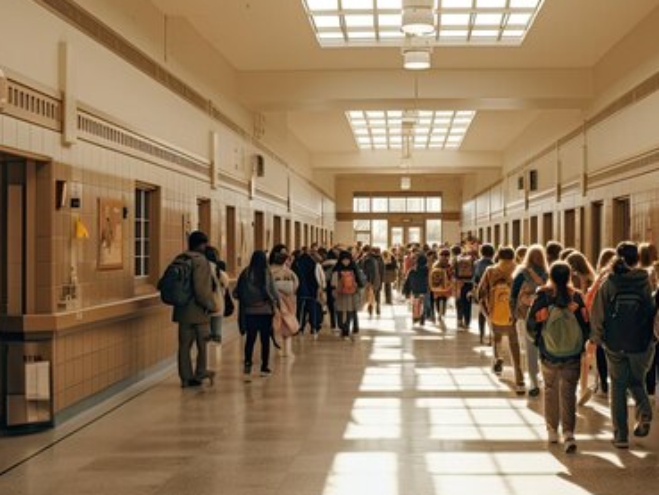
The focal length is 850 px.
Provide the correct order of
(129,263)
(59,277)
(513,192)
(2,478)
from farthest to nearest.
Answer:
1. (513,192)
2. (129,263)
3. (59,277)
4. (2,478)

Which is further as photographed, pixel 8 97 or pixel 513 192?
pixel 513 192

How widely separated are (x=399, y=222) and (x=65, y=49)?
29.1m

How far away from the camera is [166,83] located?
10.4 m

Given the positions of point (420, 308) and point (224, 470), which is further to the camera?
point (420, 308)

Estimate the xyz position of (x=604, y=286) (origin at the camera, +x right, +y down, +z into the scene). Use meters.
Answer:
(2.01, 0.29, 6.09)

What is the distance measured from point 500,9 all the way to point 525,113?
835 cm

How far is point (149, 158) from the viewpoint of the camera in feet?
32.0

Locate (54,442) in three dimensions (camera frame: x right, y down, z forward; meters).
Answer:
(-2.08, 1.48, 6.66)

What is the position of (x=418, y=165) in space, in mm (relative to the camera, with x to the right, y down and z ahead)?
(2741, -2518, 25861)

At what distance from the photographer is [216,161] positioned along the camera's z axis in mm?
12858

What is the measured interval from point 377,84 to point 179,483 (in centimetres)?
949

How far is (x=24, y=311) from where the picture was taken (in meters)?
7.15

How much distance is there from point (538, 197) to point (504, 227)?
19.4ft

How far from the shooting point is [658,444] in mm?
6218

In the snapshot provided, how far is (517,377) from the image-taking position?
8.48m

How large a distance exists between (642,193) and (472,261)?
4.03 m

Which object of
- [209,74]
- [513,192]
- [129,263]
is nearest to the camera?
[129,263]

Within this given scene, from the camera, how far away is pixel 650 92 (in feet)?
34.2

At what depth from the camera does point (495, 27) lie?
11.6m

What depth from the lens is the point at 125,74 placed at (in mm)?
8973

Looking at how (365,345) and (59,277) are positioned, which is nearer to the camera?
(59,277)

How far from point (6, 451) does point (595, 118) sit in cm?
1012
